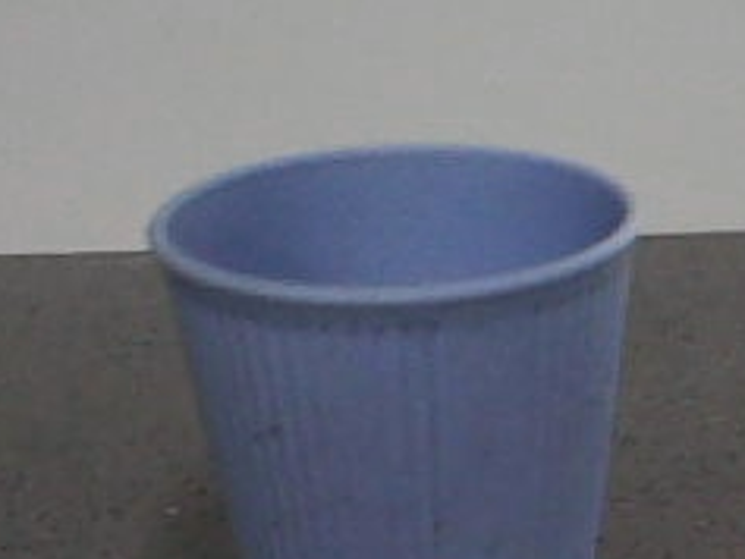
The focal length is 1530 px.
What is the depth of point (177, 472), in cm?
40.7
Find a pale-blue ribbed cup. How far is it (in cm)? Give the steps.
Position in the image: (397, 460)
Edges: (227, 509), (614, 402)
Size in the image = sqrt((614 - 227)**2 + (509 - 402)**2) = 402 px
Physical size ~ 6.8 cm
Depth = focal length * physical size / size in the image = 1530 * 6.8 / 402 = 25.9 cm
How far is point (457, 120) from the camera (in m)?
0.535
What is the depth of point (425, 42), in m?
0.521
